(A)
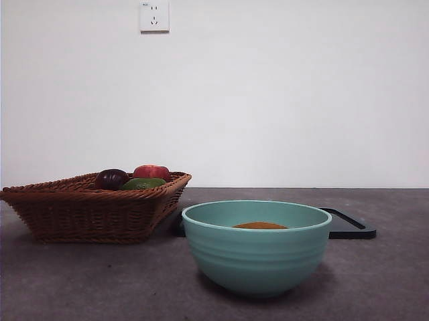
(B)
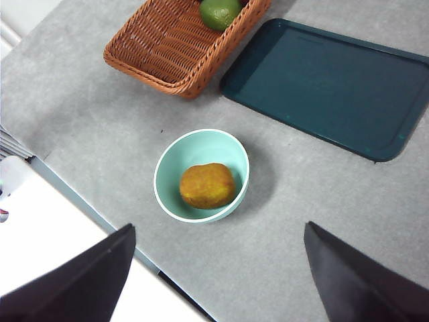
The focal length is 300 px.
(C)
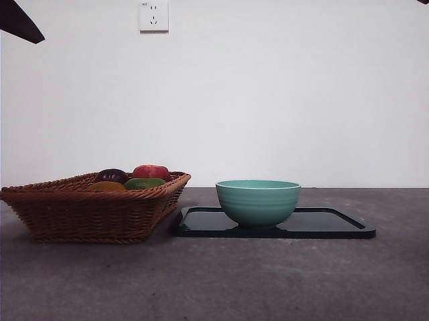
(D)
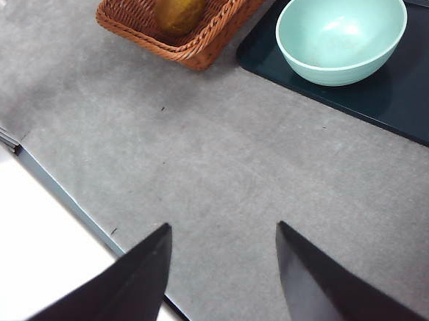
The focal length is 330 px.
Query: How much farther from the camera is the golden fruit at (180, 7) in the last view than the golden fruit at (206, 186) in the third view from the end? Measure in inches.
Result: 2 inches
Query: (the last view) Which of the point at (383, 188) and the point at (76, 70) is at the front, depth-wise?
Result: The point at (383, 188)
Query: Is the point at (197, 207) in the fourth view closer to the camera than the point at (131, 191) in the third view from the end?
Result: Yes
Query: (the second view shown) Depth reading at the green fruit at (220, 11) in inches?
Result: 18 inches
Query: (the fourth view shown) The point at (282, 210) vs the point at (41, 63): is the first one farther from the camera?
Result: No
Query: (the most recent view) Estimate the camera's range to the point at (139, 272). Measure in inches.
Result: 4 inches
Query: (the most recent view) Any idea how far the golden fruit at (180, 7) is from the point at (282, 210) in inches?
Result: 11 inches
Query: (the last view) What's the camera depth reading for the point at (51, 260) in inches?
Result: 15 inches
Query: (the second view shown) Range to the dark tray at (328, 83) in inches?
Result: 17 inches
